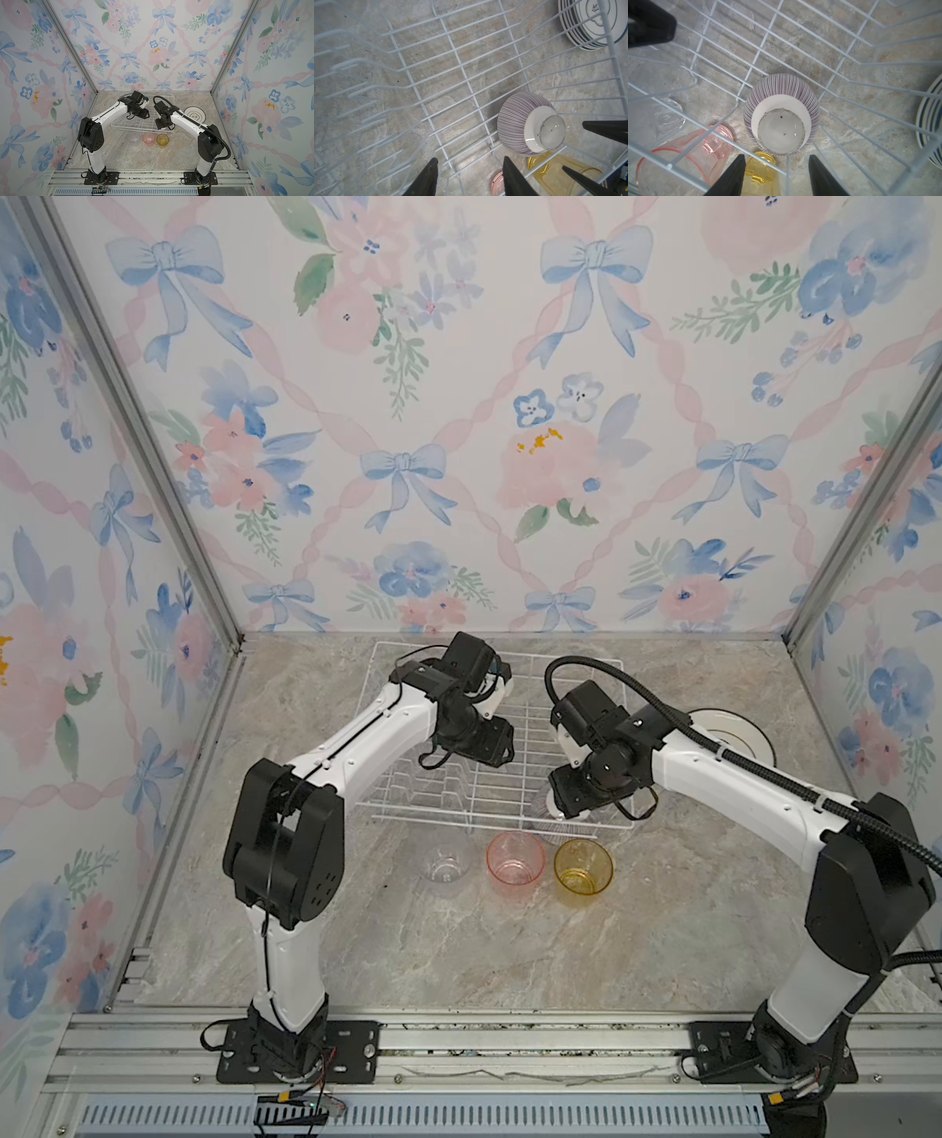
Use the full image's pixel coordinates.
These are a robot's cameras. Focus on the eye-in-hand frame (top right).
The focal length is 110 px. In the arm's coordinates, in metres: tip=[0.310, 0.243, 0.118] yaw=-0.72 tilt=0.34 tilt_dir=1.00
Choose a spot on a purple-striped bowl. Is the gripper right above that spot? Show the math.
Purple-striped bowl: pixel (780, 111)
Where the gripper would land: (776, 147)
Offset right in the picture ≈ 0.004 m
Offset up in the picture ≈ 0.036 m
Picture right, in the arm's axes = (cos(yaw), sin(yaw)) = (cos(-0.72), sin(-0.72)) = (0.752, -0.659)
Picture up, in the arm's axes = (-sin(yaw), cos(yaw)) = (0.659, 0.752)
Move = offset right × picture right + offset up × picture up = 0.004 × (0.752, -0.659) + 0.036 × (0.659, 0.752) = (0.027, 0.024) m
Goal = tip + move = (0.310, 0.243) + (0.027, 0.024) = (0.337, 0.267) m
Distance to move = √(0.027² + 0.024²) = 0.036 m
Lined up (within 0.02 m)? 0.036 ≥ 0.02, so no
